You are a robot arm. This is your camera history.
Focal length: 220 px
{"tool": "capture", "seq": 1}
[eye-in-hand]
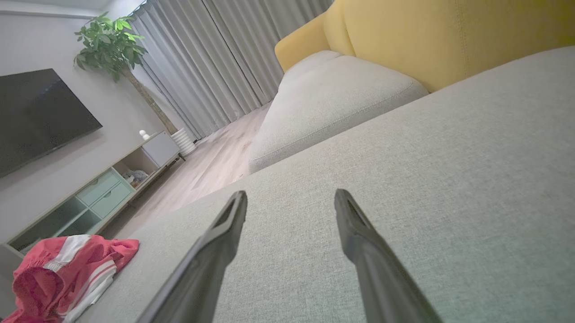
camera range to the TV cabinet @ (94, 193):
1.90 meters
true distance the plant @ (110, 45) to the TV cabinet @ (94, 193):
1.95 meters
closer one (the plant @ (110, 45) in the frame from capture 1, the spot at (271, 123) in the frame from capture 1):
the spot at (271, 123) in the frame from capture 1
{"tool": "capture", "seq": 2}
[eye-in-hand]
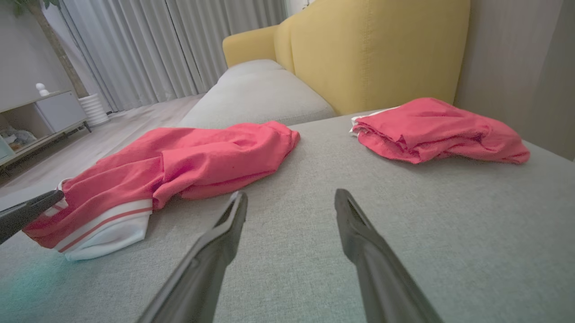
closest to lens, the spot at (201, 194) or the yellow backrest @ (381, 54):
the spot at (201, 194)
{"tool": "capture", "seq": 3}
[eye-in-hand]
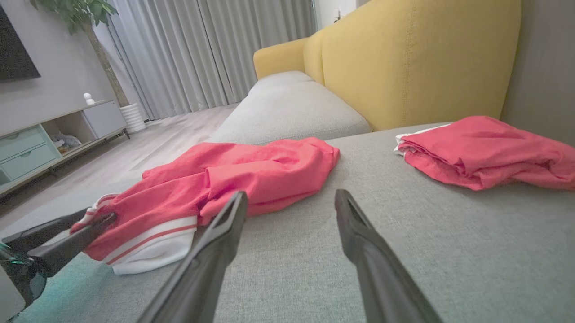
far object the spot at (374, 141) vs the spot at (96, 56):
the spot at (96, 56)
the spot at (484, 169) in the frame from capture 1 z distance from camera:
0.20 meters
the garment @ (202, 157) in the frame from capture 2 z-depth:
0.24 meters
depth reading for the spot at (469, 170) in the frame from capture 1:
0.21 meters
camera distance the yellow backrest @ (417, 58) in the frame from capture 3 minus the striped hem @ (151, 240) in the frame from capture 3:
0.29 meters
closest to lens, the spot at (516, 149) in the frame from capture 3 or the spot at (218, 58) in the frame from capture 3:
the spot at (516, 149) in the frame from capture 3
